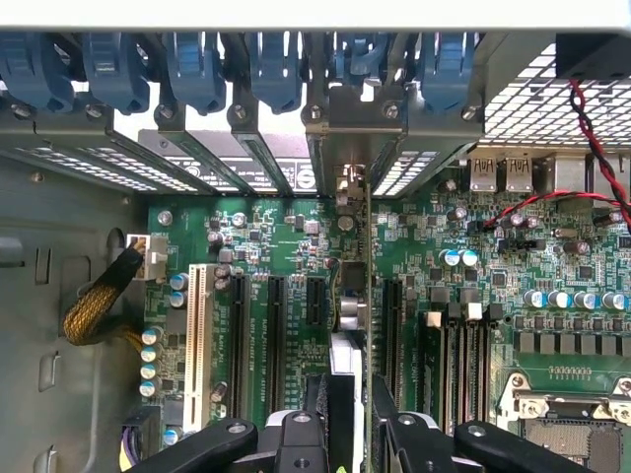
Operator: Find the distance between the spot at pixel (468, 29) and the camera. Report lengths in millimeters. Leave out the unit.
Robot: 64
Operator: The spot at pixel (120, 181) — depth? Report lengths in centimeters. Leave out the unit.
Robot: 17.9
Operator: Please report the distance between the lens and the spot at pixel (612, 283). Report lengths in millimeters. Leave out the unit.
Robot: 206
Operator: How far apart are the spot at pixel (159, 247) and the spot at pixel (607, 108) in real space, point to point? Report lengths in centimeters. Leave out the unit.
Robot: 20.4
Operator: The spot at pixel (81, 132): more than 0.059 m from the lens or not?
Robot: Yes
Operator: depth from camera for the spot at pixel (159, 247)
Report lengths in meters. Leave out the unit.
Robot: 0.206
